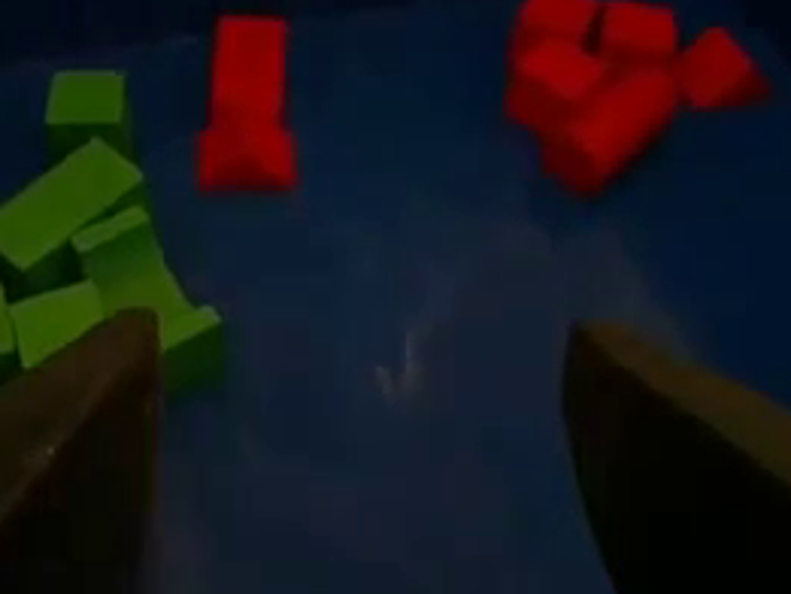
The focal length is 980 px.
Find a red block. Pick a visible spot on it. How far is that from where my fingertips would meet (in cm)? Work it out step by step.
Where the fingertips would meet: pixel (347, 352), depth ≈ 10.9 cm
Red block: pixel (722, 80), depth ≈ 43.5 cm
Ahead = object depth - fingertip depth = 43.5 - 10.9 = 32.6 cm
Right of the fingertips ≈ 19.9 cm
Down from the fingertips ≈ -6.6 cm
Total distance = sqrt(ahead^2 + right^2 + down^2) = sqrt(32.6^2 + 19.9^2 + (-6.6)^2) = 38.8 cm
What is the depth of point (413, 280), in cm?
37.7
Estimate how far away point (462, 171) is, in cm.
41.5
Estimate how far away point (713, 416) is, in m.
0.08
